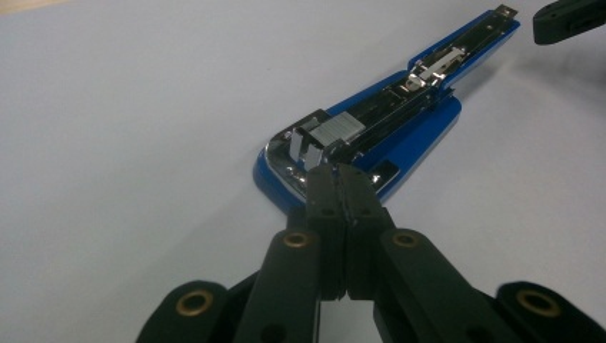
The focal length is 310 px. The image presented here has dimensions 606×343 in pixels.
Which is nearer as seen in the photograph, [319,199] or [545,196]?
[319,199]

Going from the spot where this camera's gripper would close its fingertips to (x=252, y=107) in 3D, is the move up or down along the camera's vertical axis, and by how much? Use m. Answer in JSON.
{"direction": "up", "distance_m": 0.045}

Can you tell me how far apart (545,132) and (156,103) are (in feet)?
0.806

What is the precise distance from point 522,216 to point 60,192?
221 mm

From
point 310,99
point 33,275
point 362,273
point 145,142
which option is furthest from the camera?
point 310,99

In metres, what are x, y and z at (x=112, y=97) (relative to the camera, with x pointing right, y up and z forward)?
(-0.106, 0.041, 0.172)

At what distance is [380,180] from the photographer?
0.140 m

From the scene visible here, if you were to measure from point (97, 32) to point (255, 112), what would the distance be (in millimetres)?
127

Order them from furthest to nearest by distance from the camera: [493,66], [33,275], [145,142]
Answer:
1. [493,66]
2. [145,142]
3. [33,275]

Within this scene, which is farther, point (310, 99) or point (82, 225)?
point (310, 99)

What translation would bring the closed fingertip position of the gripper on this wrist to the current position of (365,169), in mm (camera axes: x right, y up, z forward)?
(19, 9, 29)

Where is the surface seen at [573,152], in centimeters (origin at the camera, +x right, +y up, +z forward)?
(17.3, 1.3, 19.7)

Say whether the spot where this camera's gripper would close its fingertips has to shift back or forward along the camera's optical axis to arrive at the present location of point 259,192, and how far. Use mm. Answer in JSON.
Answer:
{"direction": "forward", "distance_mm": 34}

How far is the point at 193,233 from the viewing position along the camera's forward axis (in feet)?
0.428

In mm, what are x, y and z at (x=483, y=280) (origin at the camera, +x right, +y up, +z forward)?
(79, -48, 135)

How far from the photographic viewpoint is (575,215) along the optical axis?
164 mm

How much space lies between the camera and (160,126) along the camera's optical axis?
164mm

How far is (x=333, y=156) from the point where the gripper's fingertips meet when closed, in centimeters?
1.5

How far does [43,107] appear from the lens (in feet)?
0.528

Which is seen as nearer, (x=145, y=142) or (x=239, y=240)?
(x=239, y=240)

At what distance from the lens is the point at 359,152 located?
136mm

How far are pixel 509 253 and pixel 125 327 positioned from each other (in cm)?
16.4

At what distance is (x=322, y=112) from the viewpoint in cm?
16.2

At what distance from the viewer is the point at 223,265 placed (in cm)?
12.4

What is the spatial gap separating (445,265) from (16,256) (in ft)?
0.483

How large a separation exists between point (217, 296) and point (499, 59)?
11.51 inches

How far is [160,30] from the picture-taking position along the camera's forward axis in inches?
8.51
